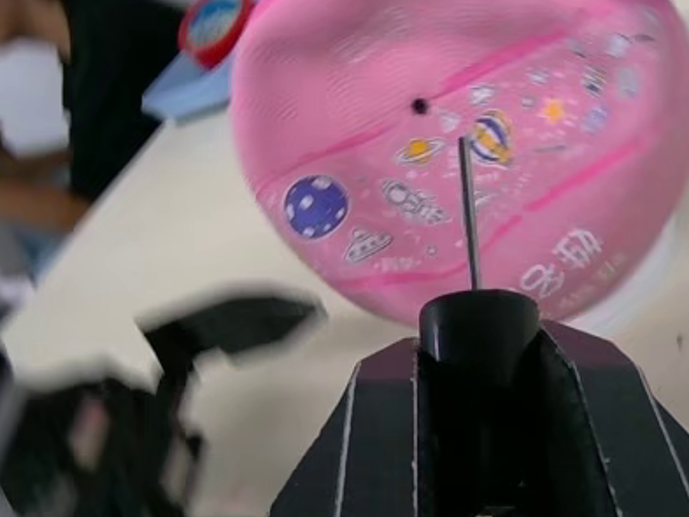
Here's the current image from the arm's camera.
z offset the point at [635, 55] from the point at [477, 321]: 4.7 inches.
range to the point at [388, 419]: 2.8 inches.
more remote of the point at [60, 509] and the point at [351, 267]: The point at [351, 267].
